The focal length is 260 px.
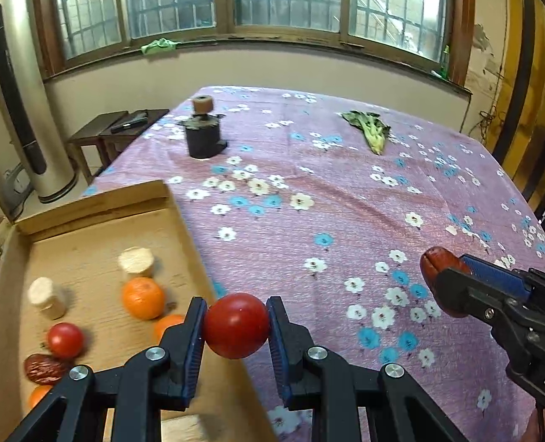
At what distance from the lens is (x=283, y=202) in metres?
0.319

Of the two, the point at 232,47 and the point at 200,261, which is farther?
the point at 232,47

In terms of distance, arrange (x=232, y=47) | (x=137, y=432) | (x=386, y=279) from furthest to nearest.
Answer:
1. (x=232, y=47)
2. (x=386, y=279)
3. (x=137, y=432)

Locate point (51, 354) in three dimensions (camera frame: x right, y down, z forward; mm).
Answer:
(-167, 102, 125)

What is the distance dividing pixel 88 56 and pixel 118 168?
1666 mm

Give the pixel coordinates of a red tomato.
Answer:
(236, 324)

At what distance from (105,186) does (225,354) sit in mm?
314

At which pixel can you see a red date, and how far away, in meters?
(40, 368), 0.109 meters

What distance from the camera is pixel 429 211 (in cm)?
32.5

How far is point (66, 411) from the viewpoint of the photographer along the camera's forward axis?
0.037m

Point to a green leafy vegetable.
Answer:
(369, 130)

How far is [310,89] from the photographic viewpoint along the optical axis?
121.2 cm

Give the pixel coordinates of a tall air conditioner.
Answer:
[21, 89]

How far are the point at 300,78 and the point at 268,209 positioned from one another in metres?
1.139

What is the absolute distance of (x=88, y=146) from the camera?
1255mm

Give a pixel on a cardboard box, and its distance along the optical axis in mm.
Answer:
[182, 231], 243 mm

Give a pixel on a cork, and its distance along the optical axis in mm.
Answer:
(203, 105), 349 mm

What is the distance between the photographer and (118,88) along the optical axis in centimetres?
124.9

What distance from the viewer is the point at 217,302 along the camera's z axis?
0.331 feet

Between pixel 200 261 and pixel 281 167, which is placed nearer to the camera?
pixel 200 261

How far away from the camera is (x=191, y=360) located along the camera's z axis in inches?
2.90

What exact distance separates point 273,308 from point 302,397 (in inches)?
1.83

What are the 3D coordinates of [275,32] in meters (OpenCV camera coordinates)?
(0.058, -1.025, 1.135)
